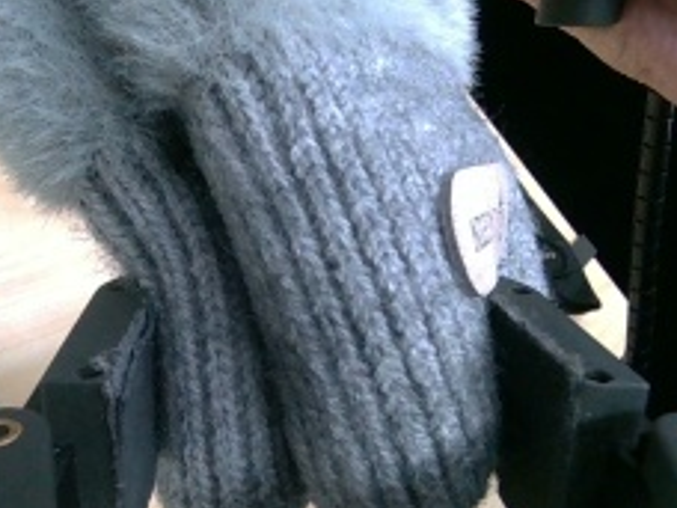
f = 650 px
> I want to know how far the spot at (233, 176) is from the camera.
Approximately 7.9 cm
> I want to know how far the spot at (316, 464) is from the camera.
Approximately 8.2 cm
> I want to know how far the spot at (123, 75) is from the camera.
Approximately 8.4 cm
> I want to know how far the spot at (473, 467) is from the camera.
Approximately 8.4 cm
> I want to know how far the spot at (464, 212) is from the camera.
Approximately 8.6 cm
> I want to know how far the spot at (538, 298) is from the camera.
Approximately 9.3 cm
